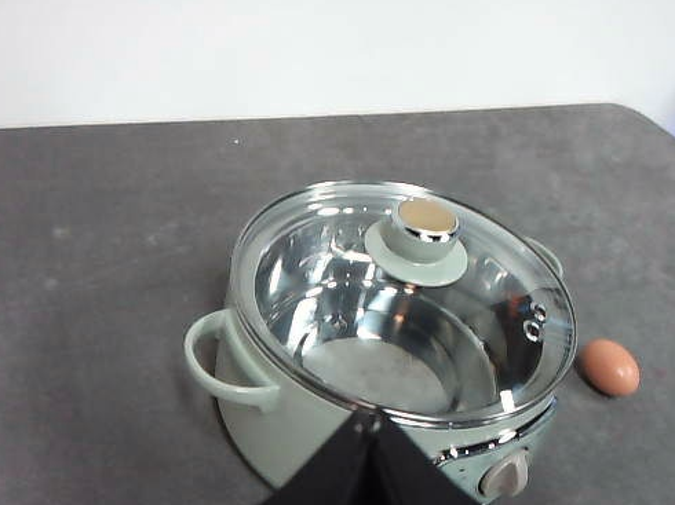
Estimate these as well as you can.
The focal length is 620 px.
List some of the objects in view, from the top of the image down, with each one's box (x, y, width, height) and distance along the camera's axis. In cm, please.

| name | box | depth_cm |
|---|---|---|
| glass pot lid | [230, 182, 346, 245] | 52.5 |
| brown egg | [579, 339, 62, 57] | 56.5 |

